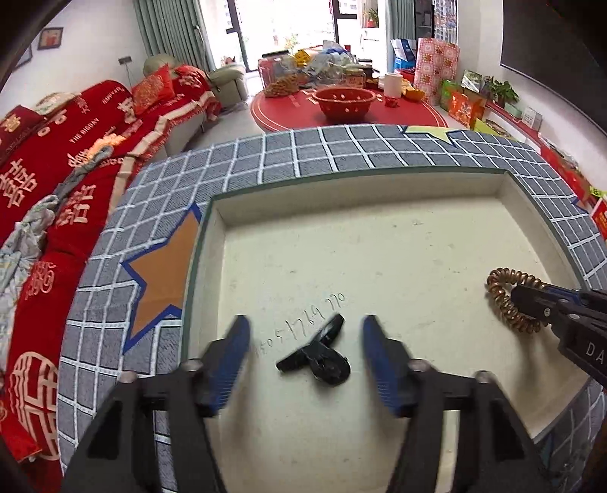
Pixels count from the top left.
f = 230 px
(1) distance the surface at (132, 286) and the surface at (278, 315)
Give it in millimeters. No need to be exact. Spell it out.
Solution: One hundred forty-five millimetres
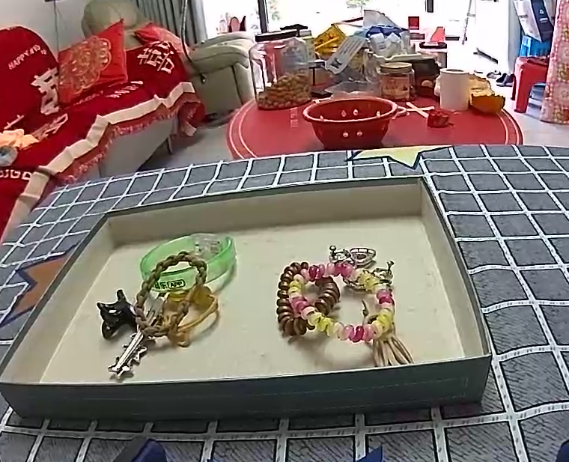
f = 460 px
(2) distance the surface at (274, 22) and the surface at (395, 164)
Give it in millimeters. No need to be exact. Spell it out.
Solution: Four thousand six hundred six millimetres
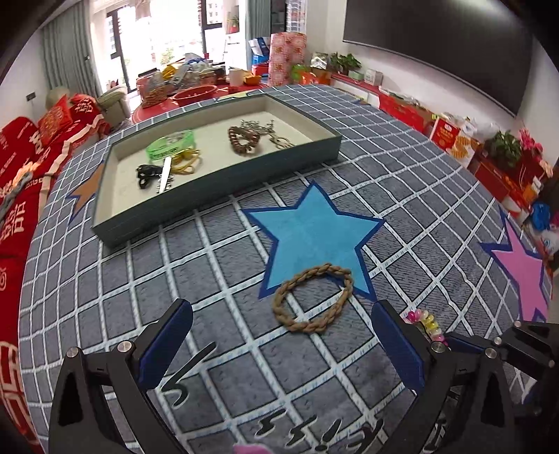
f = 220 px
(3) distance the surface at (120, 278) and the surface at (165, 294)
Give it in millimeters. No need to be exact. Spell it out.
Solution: Fifty-five millimetres
